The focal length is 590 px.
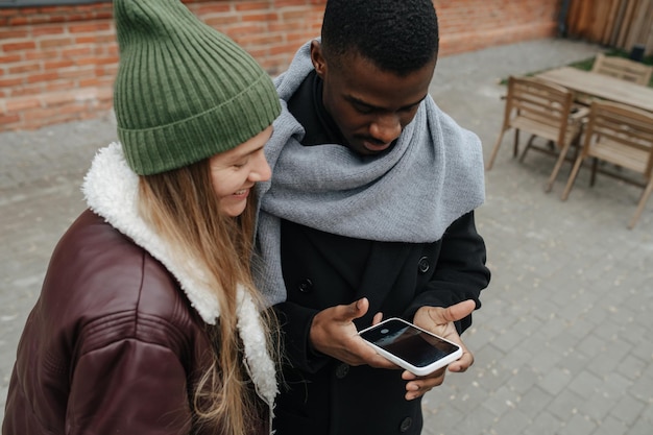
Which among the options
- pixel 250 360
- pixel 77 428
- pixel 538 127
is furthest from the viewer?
pixel 538 127

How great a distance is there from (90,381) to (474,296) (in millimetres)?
1104

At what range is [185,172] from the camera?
4.17 ft

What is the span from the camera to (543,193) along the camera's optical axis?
643cm

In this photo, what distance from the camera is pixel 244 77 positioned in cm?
128

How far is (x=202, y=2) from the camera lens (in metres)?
6.82

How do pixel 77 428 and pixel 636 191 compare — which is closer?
pixel 77 428

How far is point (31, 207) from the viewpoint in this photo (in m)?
5.06

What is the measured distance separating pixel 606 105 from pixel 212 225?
215 inches

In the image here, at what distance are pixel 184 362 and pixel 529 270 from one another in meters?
4.36

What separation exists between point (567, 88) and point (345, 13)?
639 centimetres

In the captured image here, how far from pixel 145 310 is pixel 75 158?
208 inches

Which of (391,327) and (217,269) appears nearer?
(217,269)

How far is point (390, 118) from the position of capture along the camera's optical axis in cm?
141

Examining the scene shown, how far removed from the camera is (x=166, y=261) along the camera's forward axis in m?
1.19

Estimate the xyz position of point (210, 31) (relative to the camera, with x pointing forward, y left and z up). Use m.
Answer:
(1.30, 0.26, 0.41)

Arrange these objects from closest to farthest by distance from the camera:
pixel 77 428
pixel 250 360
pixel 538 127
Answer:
pixel 77 428 → pixel 250 360 → pixel 538 127

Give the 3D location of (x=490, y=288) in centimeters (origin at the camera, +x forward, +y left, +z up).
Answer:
(482, -134, -58)

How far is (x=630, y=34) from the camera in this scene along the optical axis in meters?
12.7

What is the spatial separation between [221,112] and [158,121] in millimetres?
131

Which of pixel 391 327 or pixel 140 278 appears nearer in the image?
pixel 140 278

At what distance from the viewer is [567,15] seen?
1295cm

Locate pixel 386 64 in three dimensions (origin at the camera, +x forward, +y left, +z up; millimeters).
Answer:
(1311, -133, 340)
